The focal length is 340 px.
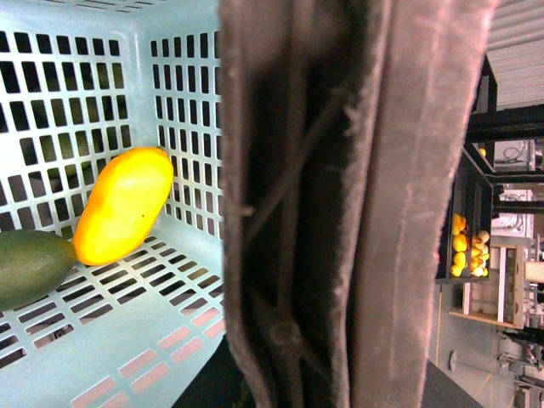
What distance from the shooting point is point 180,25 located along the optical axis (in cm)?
26.1

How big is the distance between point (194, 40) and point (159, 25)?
0.139 ft

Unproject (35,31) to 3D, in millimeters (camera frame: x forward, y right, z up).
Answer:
(237, -167, 125)

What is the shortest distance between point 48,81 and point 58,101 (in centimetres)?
1.5

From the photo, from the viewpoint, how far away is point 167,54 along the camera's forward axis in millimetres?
279

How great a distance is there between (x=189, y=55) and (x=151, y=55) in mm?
43

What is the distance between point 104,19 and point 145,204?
151 millimetres

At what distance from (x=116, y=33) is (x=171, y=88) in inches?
2.49

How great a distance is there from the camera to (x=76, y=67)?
25.9cm

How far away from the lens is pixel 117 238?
0.240 m

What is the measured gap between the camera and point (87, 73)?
265mm

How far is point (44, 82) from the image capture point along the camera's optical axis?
0.803 ft

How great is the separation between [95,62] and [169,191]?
11.7 cm

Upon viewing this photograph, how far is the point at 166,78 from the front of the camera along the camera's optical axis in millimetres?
279

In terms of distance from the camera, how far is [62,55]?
24.9cm

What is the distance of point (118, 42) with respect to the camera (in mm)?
278

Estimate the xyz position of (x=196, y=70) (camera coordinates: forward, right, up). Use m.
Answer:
(0.258, -0.057, 0.105)

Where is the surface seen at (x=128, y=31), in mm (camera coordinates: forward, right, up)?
(279, -119, 147)
